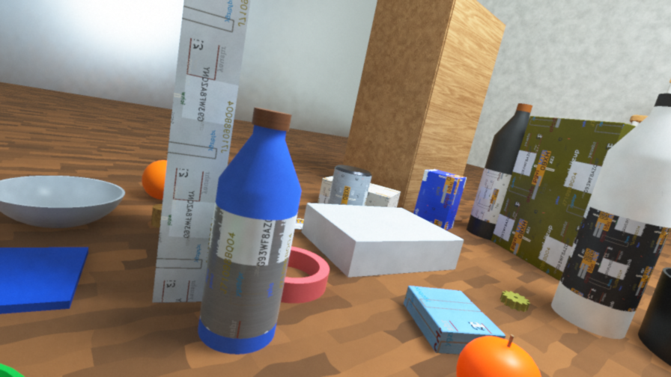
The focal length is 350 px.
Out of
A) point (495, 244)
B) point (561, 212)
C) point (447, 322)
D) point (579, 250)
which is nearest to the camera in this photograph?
point (447, 322)

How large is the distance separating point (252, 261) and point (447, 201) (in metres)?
0.59

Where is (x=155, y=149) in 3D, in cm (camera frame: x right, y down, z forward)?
(-52.7, -11.3, 101.7)

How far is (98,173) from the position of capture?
2.259 ft

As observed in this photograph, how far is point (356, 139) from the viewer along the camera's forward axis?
1017 mm

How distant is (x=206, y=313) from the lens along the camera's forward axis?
28.7 centimetres

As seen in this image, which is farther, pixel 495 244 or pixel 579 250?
pixel 495 244

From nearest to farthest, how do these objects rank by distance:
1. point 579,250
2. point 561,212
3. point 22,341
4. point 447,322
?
point 22,341, point 447,322, point 579,250, point 561,212

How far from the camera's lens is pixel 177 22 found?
2410 millimetres

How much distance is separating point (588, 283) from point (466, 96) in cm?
61.9

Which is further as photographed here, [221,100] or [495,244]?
[495,244]

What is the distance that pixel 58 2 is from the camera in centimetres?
202.6

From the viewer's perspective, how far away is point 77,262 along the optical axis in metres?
0.35

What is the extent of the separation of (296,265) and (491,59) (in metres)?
0.85

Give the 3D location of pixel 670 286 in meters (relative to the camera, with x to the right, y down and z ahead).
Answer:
(0.412, 0.121, 0.428)

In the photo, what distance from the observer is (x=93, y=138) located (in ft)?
3.26

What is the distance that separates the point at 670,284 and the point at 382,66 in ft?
2.44

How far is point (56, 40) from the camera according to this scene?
81.43 inches

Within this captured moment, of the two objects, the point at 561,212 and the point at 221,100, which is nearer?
the point at 221,100

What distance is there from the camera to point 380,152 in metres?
0.95

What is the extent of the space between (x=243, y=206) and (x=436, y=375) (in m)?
0.23

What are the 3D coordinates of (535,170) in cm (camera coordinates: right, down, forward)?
(40.4, -3.5, 70.1)

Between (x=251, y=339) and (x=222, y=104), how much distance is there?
202mm
